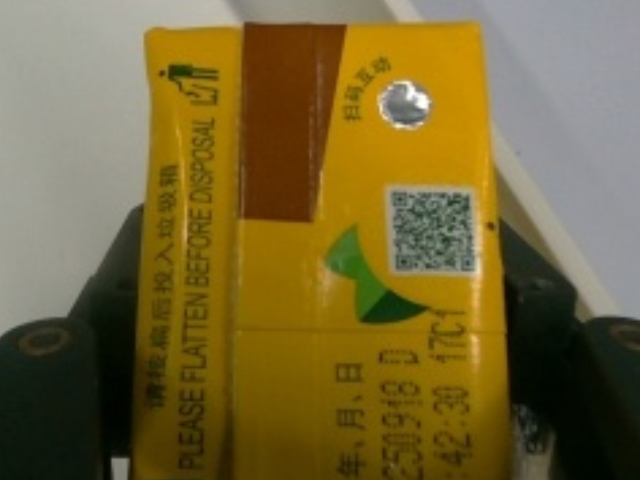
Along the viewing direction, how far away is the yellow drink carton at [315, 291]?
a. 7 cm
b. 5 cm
a
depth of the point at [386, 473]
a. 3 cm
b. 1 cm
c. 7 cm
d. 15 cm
c
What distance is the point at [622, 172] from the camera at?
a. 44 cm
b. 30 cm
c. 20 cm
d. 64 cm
c
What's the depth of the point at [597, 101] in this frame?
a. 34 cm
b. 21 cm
b
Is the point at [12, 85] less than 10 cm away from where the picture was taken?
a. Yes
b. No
b
